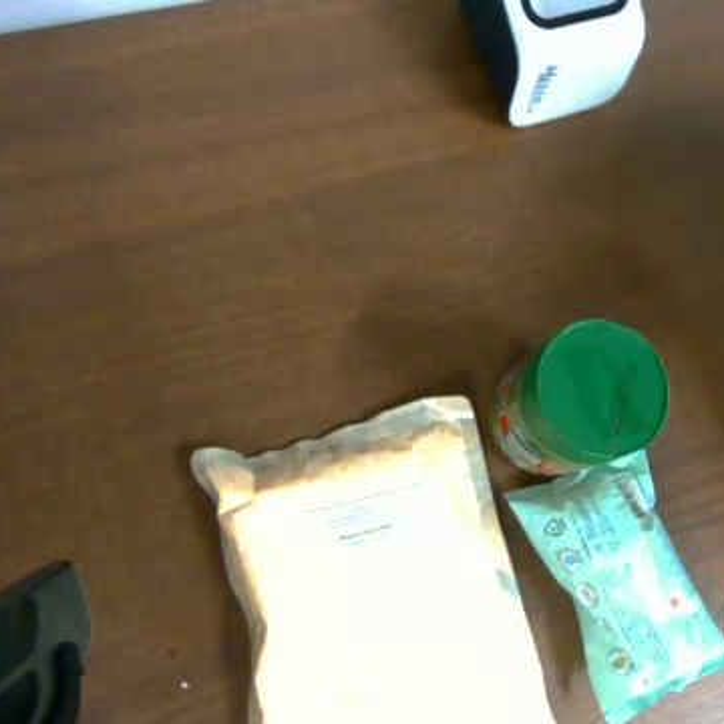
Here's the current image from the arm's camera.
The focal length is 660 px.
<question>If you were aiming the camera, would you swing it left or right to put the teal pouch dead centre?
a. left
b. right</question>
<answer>b. right</answer>
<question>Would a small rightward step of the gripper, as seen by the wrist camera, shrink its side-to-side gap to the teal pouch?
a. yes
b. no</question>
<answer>a. yes</answer>
